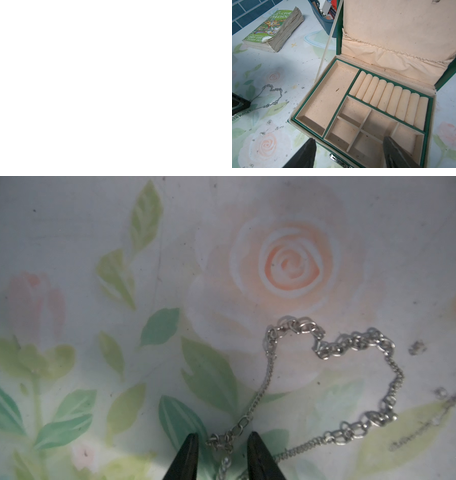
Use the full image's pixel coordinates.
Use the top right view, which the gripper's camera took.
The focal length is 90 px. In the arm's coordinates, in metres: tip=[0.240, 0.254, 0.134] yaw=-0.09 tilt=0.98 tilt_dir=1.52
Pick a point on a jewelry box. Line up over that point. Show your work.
Jewelry box: pixel (328, 99)
Spot straight below the gripper: (350, 142)
Error right in the image ≈ -0.047 m
Error up in the image ≈ 0.076 m
Image right, in the arm's axes = (cos(yaw), sin(yaw)) = (cos(-0.09), sin(-0.09)) = (0.996, -0.090)
Image up, in the arm's axes = (-sin(yaw), cos(yaw)) = (0.090, 0.996)
Move = error right × image right + error up × image up = -0.047 × (0.996, -0.090) + 0.076 × (0.090, 0.996) = (-0.040, 0.080) m
Goal = tip + move = (0.240, 0.254) + (-0.040, 0.080) = (0.200, 0.334) m
Length of the move = √((-0.040)² + 0.080²) = 0.089 m
Lined up before the move (within 0.02 m)? 0.089 ≥ 0.02, so no
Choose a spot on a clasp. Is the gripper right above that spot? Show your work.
Clasp: pixel (338, 158)
Spot straight below the gripper: (350, 142)
Error right in the image ≈ -0.020 m
Error up in the image ≈ -0.022 m
Image right, in the arm's axes = (cos(yaw), sin(yaw)) = (cos(-0.09), sin(-0.09)) = (0.996, -0.090)
Image up, in the arm's axes = (-sin(yaw), cos(yaw)) = (0.090, 0.996)
Move = error right × image right + error up × image up = -0.020 × (0.996, -0.090) + (-0.022) × (0.090, 0.996) = (-0.022, -0.020) m
Goal = tip + move = (0.240, 0.254) + (-0.022, -0.020) = (0.218, 0.234) m
Length of the move = √((-0.022)² + (-0.020)²) = 0.030 m
Lined up (within 0.02 m)? 0.030 ≥ 0.02, so no
